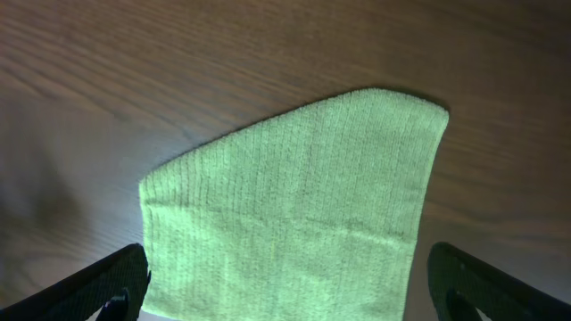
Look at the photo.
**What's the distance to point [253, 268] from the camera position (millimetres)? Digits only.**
332

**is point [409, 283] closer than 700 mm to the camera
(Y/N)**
Y

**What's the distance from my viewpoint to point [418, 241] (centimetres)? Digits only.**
31.5

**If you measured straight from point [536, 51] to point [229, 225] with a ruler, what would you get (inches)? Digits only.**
13.9

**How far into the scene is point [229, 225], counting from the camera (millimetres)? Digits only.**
324

